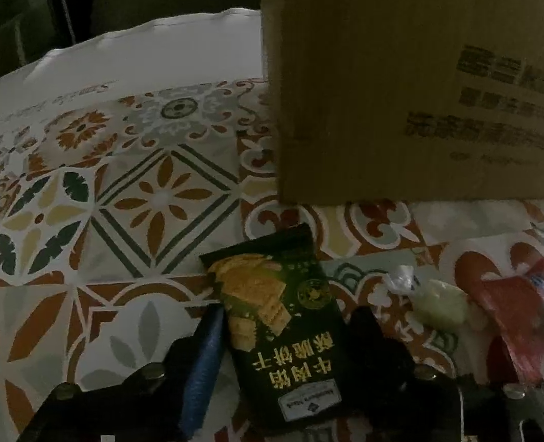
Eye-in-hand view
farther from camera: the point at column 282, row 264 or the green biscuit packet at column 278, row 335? Given the point at column 282, row 264 and the green biscuit packet at column 278, row 335, the farther one from the lens is the point at column 282, row 264.
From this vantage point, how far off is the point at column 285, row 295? The point at column 285, row 295 is at a depth of 11.9 cm.
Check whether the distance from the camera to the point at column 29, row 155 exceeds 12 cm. Yes.
